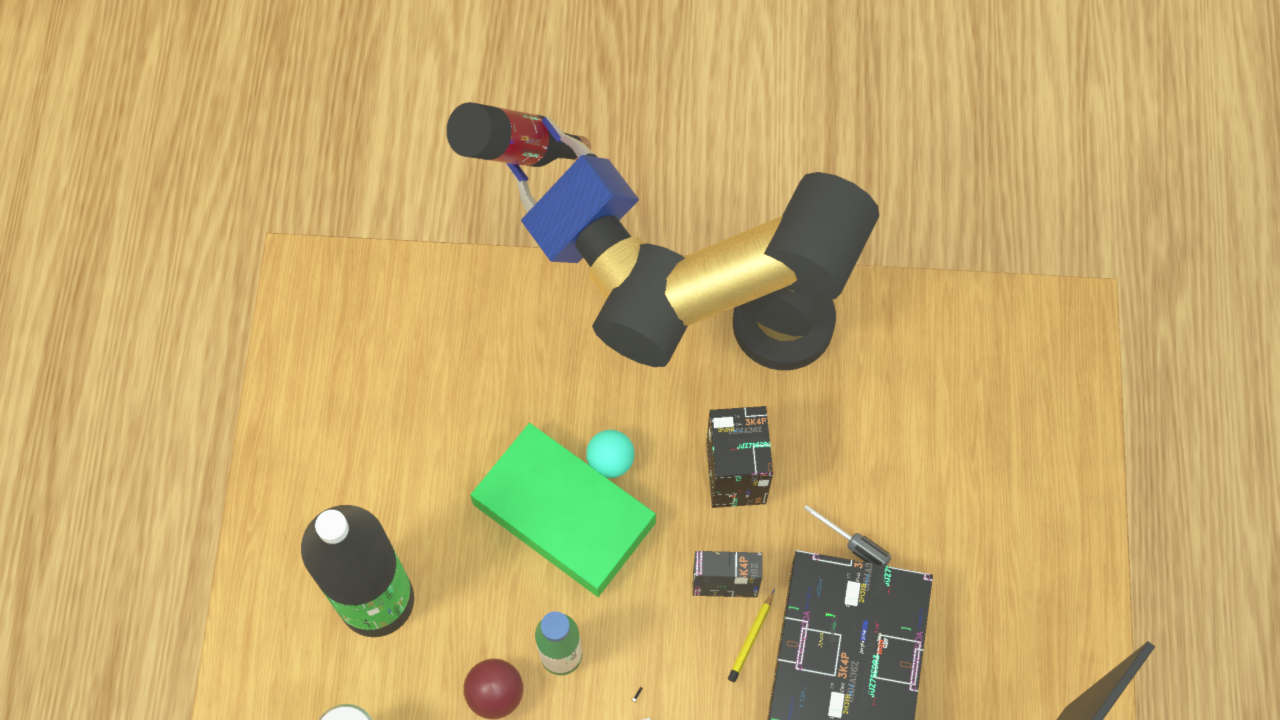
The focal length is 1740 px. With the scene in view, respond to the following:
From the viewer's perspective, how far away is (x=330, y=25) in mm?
3060

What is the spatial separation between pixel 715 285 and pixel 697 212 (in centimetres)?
106.8

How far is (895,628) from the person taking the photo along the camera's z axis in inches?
75.98

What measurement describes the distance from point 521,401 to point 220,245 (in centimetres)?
101.4

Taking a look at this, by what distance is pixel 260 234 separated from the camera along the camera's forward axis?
2.91 m

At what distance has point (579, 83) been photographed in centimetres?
301.5

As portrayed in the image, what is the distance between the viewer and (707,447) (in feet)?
6.71

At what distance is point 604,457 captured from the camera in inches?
79.13

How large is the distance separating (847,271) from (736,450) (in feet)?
0.81

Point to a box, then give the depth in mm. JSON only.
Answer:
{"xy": [739, 456], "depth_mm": 1938}

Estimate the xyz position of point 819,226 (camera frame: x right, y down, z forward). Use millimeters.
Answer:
(188, -140, 1826)

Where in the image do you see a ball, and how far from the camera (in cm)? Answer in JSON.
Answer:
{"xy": [493, 688], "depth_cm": 189.9}

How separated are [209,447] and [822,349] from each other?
3.759 feet

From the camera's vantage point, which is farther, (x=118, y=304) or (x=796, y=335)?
(x=118, y=304)

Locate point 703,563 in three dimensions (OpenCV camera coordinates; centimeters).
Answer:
(7.0, 22.5, 192.2)

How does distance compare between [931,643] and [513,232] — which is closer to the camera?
[931,643]

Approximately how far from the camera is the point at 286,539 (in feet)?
6.66

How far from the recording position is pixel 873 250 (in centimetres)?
289.7

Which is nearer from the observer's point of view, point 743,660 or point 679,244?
point 743,660
